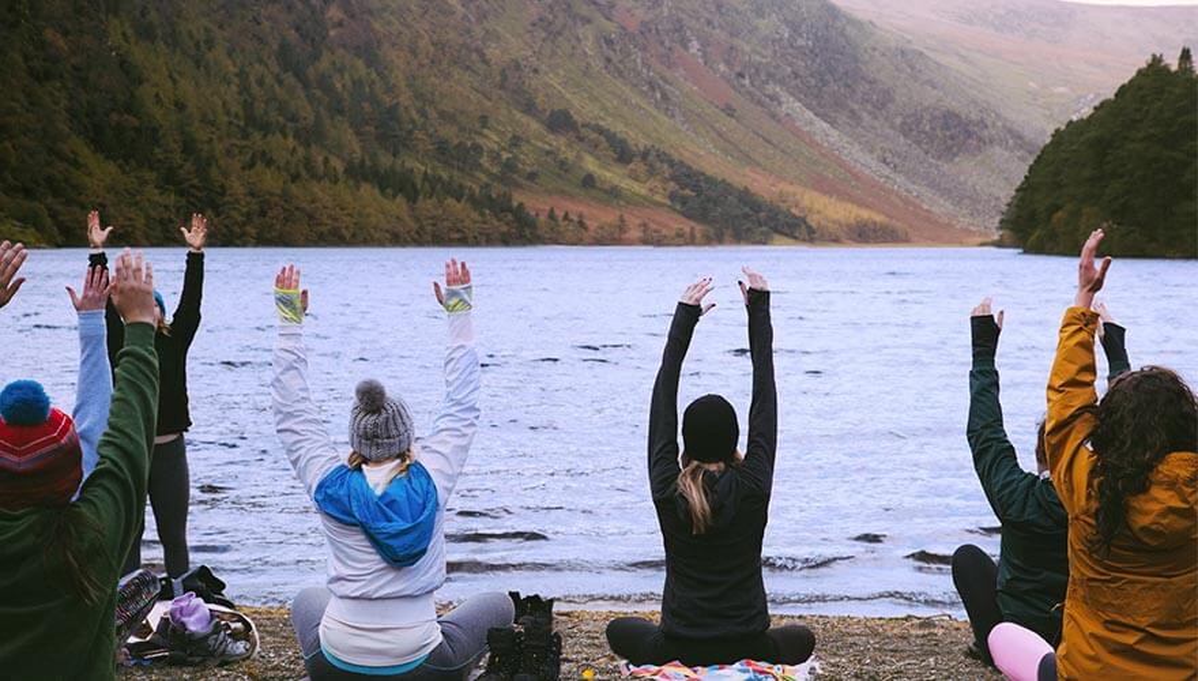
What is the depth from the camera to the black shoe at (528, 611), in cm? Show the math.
Edge pixels: (514, 611), (553, 611)
Physical size parallel to the image plane ≈ 21.6 cm
Size in pixels = 553 − 514 = 39 px
Focal length ≈ 1240 px
Depth = focal length × physical size / size in pixels = 1240 × 21.6 / 39 = 686.8 cm
